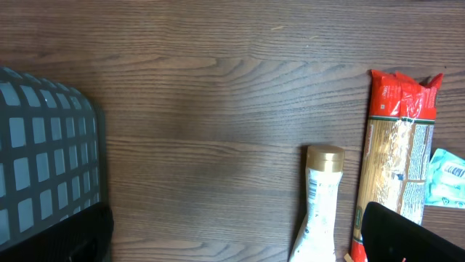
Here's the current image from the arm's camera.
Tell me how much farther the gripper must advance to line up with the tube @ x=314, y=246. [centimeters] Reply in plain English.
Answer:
The axial distance from the jaws to the tube @ x=314, y=246 is 14.9 centimeters.
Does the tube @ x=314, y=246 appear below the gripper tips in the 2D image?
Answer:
Yes.
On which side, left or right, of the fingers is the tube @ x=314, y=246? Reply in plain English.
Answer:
Horizontally, the tube @ x=314, y=246 is offset from the gripper to the right.
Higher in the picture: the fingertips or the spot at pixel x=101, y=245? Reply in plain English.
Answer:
The fingertips are higher in the picture.
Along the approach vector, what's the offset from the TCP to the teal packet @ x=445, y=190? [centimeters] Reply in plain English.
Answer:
Depth-wise, along the approach, the teal packet @ x=445, y=190 lies in front of the fingers by 18.8 centimeters.
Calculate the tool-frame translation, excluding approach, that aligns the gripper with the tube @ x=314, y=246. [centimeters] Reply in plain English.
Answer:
The in-plane displacement from the gripper axis to the tube @ x=314, y=246 amounts to 11.1 centimeters right and 21.1 centimeters down.
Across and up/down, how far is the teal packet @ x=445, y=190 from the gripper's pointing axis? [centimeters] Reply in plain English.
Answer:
The alignment correction needed for the teal packet @ x=445, y=190 in the gripper's own frame is 29.7 centimeters right and 14.6 centimeters down.
